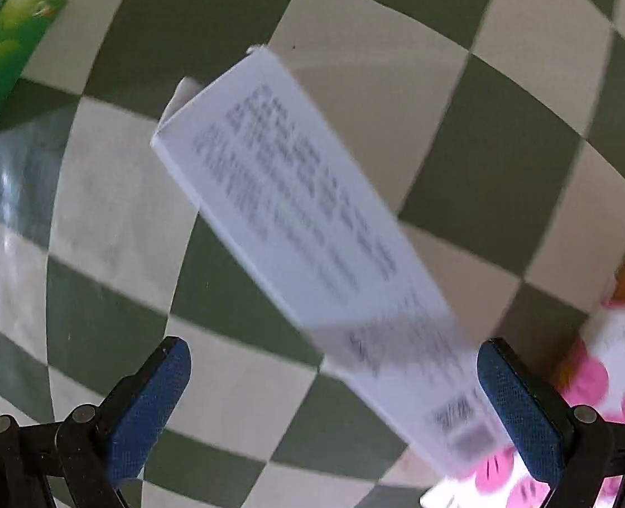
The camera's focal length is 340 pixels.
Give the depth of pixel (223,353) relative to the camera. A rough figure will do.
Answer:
about 163 mm
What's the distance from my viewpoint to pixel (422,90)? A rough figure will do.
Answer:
about 124 mm
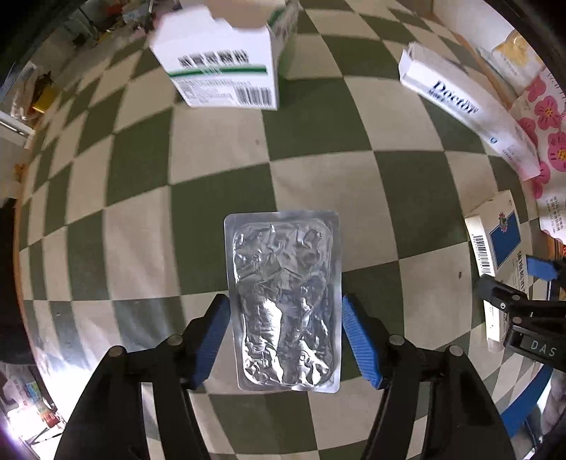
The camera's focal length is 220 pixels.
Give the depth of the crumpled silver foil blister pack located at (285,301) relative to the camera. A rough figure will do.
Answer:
about 110 mm
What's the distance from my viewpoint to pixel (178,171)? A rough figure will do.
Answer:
about 132 mm
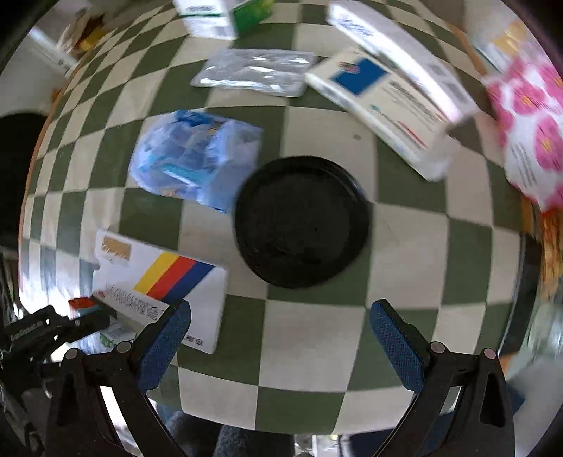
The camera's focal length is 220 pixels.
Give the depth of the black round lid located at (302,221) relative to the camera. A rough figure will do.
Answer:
about 174 mm
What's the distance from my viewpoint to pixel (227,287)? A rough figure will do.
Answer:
about 181 mm
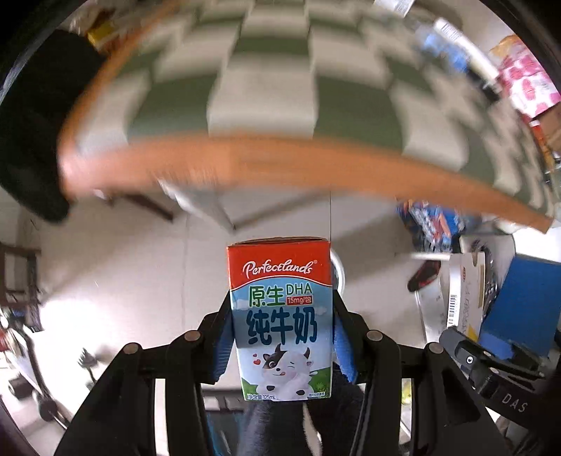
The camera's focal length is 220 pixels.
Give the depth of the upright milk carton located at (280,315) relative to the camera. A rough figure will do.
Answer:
about 92 mm
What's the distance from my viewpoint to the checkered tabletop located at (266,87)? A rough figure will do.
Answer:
about 125 mm
